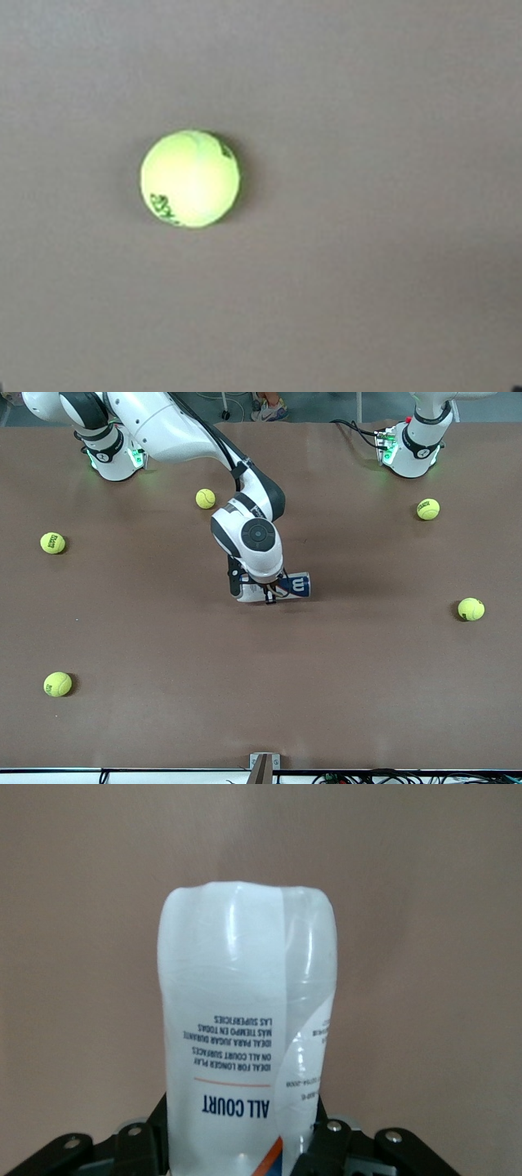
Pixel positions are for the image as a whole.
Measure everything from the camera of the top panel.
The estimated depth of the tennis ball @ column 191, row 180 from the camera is 58 centimeters.
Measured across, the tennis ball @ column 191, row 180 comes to 7 centimeters.
